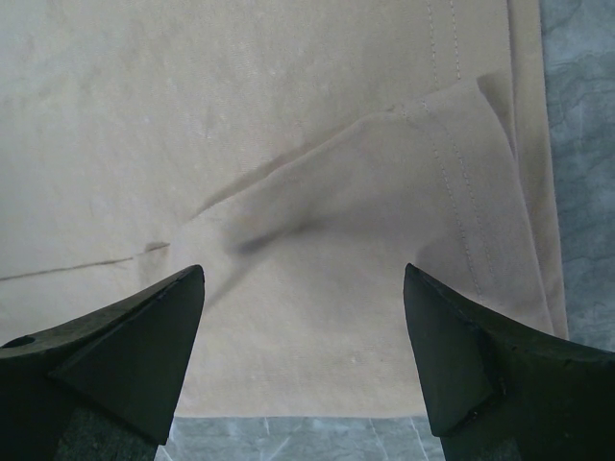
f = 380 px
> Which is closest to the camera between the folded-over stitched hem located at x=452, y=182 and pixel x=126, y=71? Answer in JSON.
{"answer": "folded-over stitched hem located at x=452, y=182"}
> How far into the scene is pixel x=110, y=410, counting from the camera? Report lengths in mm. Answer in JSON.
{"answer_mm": 82}
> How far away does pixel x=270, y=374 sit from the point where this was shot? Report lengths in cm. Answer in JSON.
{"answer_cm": 21.3}
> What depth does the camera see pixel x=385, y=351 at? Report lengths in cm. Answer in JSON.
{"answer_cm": 17.9}
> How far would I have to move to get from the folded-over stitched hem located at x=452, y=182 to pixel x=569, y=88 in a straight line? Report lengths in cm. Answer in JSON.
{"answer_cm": 4.5}
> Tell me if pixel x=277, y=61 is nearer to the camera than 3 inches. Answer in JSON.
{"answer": false}
